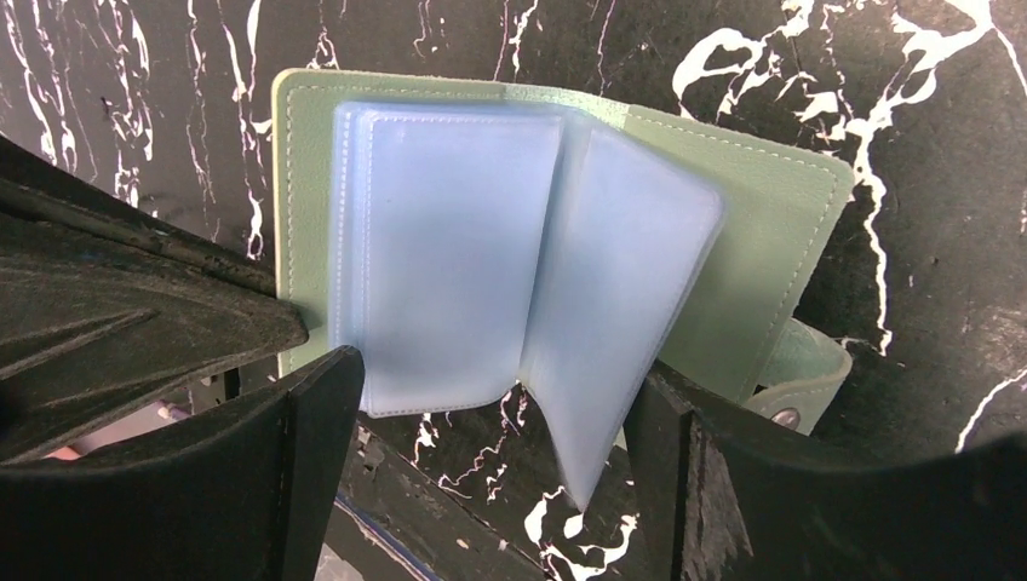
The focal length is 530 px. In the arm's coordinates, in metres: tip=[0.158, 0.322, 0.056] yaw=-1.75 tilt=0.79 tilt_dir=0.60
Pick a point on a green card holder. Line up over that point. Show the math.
Green card holder: pixel (775, 231)
Where the gripper would land: (506, 346)
Gap right in the picture: about 0.067 m
Gap up in the picture: about 0.043 m
Picture right, in the arm's axes = (cos(yaw), sin(yaw)) = (cos(-1.75), sin(-1.75)) = (-0.178, -0.984)
Picture up, in the arm's axes = (-sin(yaw), cos(yaw)) = (0.984, -0.178)
Move = gap right * picture right + gap up * picture up = 0.067 * (-0.178, -0.984) + 0.043 * (0.984, -0.178) = (0.030, -0.074) m
Target = tip + move = (0.158, 0.322) + (0.030, -0.074) = (0.188, 0.248) m
Distance to move = sqrt(0.030^2 + (-0.074)^2) = 0.080 m
Lined up before moving (within 0.02 m)? 0.080 >= 0.02, so no
